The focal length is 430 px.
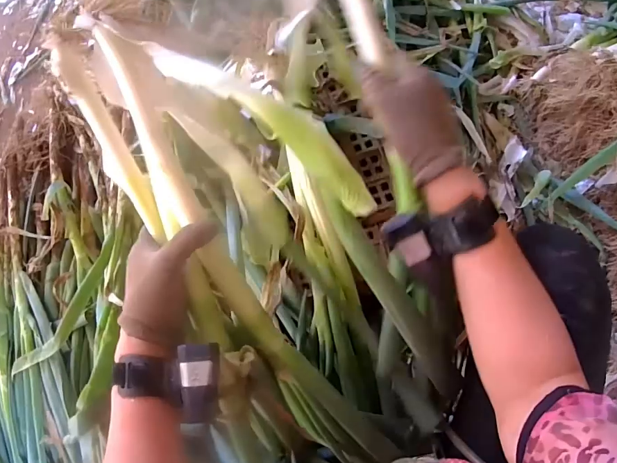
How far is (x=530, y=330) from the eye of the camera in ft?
0.980

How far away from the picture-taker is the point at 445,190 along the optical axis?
332mm

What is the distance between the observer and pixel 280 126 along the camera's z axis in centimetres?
27.9

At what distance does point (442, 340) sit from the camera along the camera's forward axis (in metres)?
0.428

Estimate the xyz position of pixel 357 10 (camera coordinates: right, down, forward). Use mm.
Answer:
(58, -218, 382)

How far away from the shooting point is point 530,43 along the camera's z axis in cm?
94.0

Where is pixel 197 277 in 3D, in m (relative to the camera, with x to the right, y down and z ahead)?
(-0.102, 0.042, 0.381)

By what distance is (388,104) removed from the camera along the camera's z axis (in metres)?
0.353

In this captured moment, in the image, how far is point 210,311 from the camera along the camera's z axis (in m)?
0.383

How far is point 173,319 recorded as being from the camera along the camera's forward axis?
1.194ft

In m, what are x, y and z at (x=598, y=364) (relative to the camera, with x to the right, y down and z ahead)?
(0.310, 0.114, 0.353)

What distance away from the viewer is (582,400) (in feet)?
0.834

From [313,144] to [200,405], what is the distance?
235 millimetres
